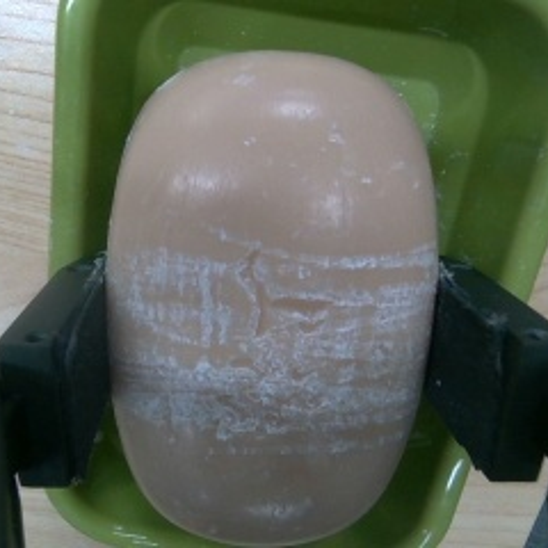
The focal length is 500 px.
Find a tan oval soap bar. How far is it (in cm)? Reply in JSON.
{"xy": [272, 243], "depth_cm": 7.1}
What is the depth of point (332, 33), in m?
0.093
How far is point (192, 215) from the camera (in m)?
0.071
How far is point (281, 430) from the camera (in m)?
0.078
